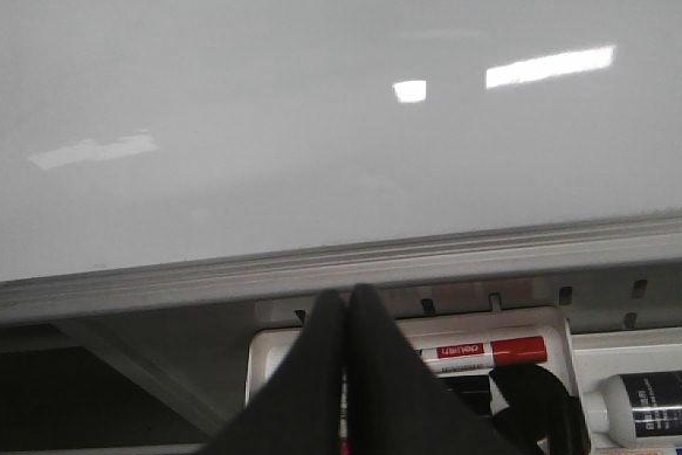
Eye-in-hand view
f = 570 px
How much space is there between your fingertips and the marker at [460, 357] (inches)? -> 9.9 inches
